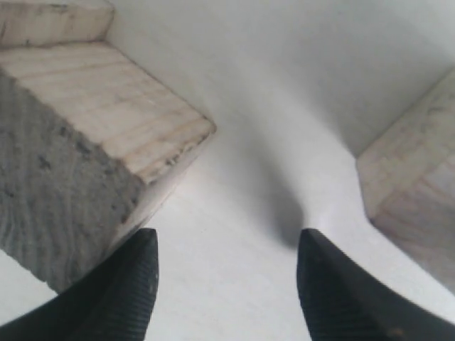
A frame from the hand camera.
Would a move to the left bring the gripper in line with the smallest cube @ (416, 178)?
no
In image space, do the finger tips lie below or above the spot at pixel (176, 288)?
above
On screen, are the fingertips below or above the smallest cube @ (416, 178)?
below
